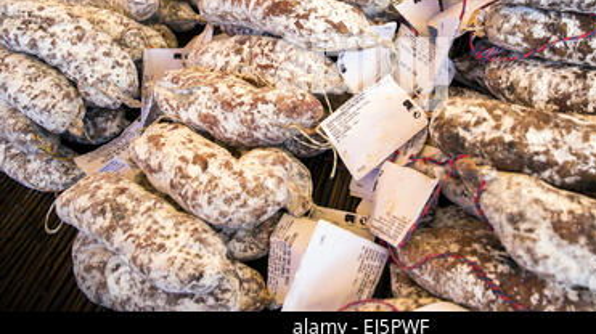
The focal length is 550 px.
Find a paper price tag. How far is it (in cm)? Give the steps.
Pixel: (334, 270)
Endpoints: (281, 310), (373, 243)
Span in the image = √((373 - 281)² + (310 - 243)²) = 114 px
Physical span ≈ 7.6 cm
Distance = focal length × physical span / span in the image = 550 × 7.6 / 114 = 36.7 cm
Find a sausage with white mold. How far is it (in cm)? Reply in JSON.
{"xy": [487, 267], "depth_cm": 34.3}
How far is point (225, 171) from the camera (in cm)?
38.5
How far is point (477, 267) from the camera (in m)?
0.34
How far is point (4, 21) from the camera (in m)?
0.48
